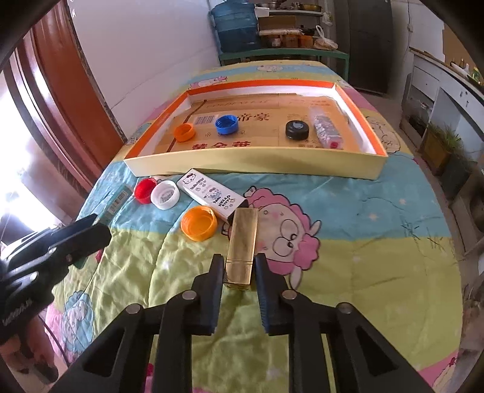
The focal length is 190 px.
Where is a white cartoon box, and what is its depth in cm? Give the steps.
Position in the image: (213, 195)
Edge pixels: (201, 205), (217, 182)
Apparent size = sqrt((217 - 201)^2 + (205 - 182)^2) = 28 px
Actual size ≈ 2.6 cm
Depth = focal length * actual size / apparent size = 190 * 2.6 / 28 = 17.6 cm
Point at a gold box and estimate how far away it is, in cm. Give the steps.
Position in the image: (242, 242)
Edge pixels: (235, 288), (247, 207)
Apparent size = sqrt((247 - 235)^2 + (288 - 207)^2) = 82 px
Actual size ≈ 6.1 cm
Depth = focal length * actual size / apparent size = 190 * 6.1 / 82 = 14.1 cm
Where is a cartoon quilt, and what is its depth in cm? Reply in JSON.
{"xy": [348, 242], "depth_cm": 12.8}
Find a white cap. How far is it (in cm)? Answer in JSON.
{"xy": [165, 195], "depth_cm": 18.1}
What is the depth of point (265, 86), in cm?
28.9
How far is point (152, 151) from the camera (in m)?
0.244
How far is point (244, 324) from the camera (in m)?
0.109
